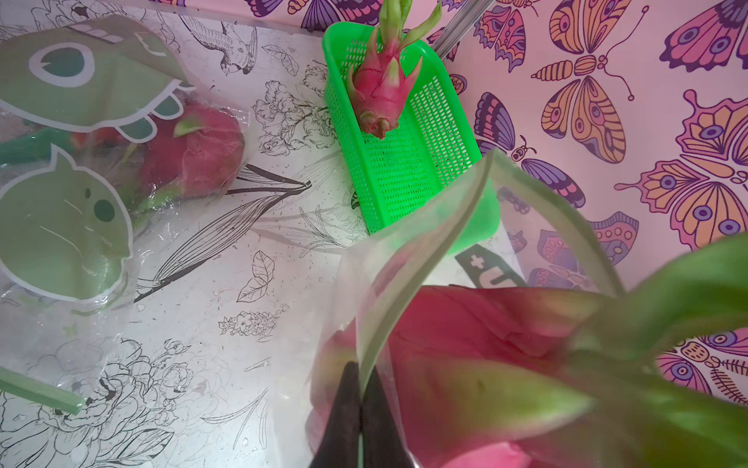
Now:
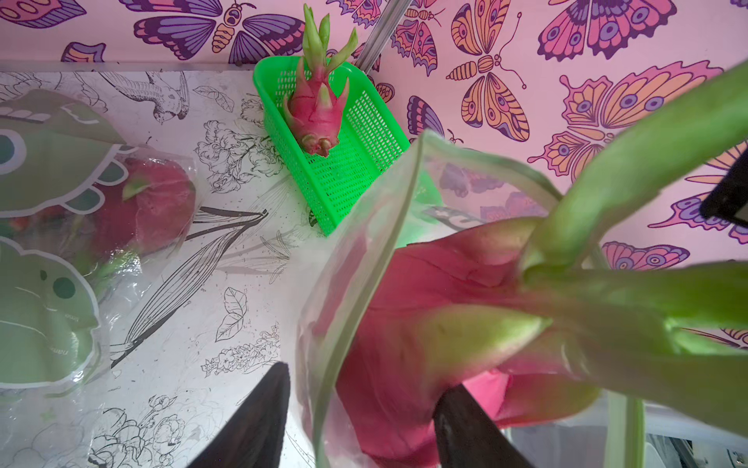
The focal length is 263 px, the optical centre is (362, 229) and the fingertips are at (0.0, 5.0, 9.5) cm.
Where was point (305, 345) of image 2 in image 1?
[324, 336]
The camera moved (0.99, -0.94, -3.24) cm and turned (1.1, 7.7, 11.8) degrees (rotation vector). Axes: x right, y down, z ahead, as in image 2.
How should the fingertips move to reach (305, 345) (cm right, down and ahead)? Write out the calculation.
In image 1: (324, 336)
Lens distortion: small, but non-square pixels can throw off triangulation
Depth: about 10.7 cm
Right of the camera: about -2.3 cm
Down from the camera: about 4.4 cm
From the fingertips = (right, down, depth) - fingertips = (-2.3, 4.4, 10.7) - (0.0, 5.0, 9.5) = (-2.3, -0.6, 1.2) cm
Would the fingertips close on that exact spot? maybe
